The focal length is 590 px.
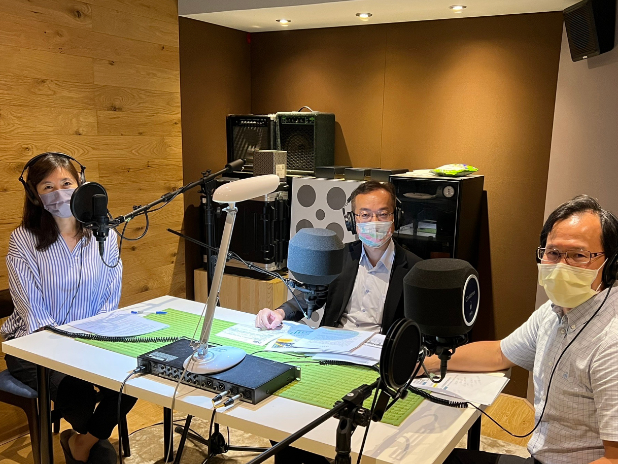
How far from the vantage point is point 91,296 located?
271 cm

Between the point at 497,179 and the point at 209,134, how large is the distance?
6.36ft

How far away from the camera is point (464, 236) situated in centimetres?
333

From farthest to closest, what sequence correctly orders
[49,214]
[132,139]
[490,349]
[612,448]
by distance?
1. [132,139]
2. [49,214]
3. [490,349]
4. [612,448]

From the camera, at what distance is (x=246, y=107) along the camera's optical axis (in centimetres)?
446

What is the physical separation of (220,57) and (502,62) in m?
1.88

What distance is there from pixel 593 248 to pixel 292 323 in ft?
3.87

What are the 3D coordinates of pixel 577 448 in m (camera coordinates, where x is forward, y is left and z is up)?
(1.54, -0.72, -0.58)

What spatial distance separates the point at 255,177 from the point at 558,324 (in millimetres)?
954

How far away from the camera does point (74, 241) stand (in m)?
2.66

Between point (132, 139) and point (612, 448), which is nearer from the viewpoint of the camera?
point (612, 448)

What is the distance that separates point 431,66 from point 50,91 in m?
2.16

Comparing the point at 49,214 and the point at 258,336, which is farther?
the point at 49,214

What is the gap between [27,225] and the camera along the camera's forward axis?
2.57 metres

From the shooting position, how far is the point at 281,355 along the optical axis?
1.98 meters

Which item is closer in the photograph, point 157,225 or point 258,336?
point 258,336

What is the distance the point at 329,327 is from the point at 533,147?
1.83 metres

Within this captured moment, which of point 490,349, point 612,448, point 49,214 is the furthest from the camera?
point 49,214

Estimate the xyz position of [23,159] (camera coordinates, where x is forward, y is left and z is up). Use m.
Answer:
(3.00, 1.40, 0.36)

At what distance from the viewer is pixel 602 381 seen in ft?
4.72

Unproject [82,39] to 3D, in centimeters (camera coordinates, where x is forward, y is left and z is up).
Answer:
(325, 119, 102)

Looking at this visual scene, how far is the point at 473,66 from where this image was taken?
140 inches

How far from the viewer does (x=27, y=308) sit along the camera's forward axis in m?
2.47
